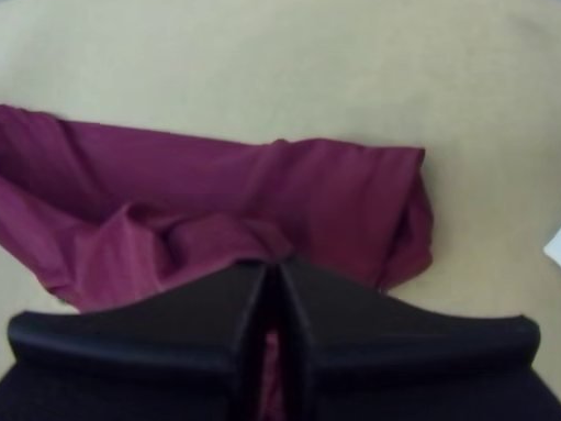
> Camera-to-t-shirt at column 165, row 164 range?
a. 111mm
b. 497mm
c. 302mm
d. 183mm
c
> Checking: how far is pixel column 405, row 258 from my camera right now?
a. 2326mm
b. 489mm
c. 224mm
d. 1067mm
c
> Need depth of pixel column 500, row 401 from the camera.
a. 52mm
b. 36mm
c. 25mm
b
> Depth to pixel column 325, row 20, please.
a. 280mm
b. 152mm
a
> Tell me how far it is between the t-shirt at column 165, row 164 and pixel column 325, row 20.
a. 768mm
b. 371mm
c. 179mm
c
